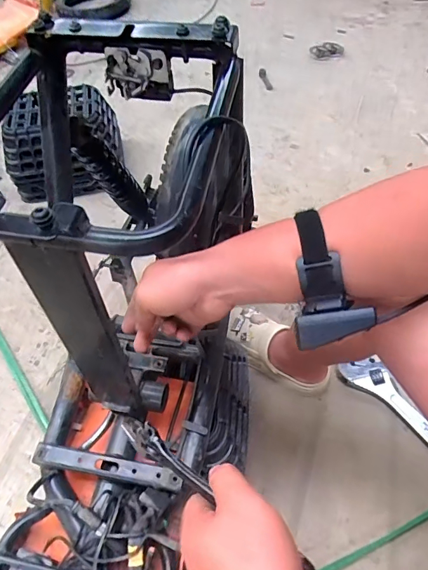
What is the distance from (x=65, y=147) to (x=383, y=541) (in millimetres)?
765

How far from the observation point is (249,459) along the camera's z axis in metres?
0.776

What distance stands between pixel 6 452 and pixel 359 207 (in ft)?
2.610

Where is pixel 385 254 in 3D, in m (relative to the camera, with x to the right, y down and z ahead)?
(0.138, -0.025, 0.338)

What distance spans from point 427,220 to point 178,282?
8.09 inches

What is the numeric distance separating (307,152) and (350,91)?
0.360 meters

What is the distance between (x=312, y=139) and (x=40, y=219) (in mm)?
1251

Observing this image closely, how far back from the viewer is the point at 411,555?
68.5cm

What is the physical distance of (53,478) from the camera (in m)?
0.535

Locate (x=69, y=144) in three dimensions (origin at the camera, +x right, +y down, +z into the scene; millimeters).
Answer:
(-169, -164, 493)

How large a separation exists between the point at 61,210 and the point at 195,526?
23.5 cm

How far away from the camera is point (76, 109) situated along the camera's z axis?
1.135 meters

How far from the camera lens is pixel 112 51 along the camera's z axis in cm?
42.4

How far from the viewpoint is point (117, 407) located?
0.518 m

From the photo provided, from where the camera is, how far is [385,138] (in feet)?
4.501

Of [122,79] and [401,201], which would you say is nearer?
[401,201]

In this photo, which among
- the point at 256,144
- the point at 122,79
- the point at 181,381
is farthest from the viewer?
the point at 256,144

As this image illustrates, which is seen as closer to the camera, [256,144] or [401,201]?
[401,201]

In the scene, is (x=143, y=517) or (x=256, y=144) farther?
(x=256, y=144)

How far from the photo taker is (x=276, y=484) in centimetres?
74.5

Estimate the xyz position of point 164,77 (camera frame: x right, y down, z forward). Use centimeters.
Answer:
(-5.1, -21.5, 43.7)

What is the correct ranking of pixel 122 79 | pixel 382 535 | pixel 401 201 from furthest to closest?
pixel 382 535
pixel 122 79
pixel 401 201

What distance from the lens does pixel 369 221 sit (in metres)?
0.337
